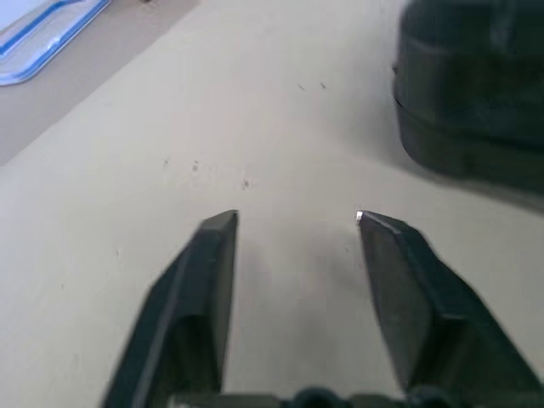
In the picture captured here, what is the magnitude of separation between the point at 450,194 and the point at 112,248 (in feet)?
0.433

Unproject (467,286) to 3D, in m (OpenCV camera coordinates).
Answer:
(0.038, 0.016, 0.065)

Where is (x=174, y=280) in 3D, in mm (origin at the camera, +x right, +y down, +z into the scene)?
(-19, 15, 67)

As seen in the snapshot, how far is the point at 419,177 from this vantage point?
123mm

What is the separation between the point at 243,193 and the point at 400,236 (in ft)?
0.247

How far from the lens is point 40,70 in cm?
28.3

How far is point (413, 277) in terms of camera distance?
6.6cm

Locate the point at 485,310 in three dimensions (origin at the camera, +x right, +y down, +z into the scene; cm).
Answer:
(4.1, 2.0, 6.3)

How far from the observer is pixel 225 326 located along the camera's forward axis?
0.251 feet

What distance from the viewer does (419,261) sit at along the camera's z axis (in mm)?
68

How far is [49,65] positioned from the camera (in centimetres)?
28.5

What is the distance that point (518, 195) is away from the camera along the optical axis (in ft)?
0.363

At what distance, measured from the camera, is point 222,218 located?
3.35 inches

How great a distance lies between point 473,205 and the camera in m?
0.113
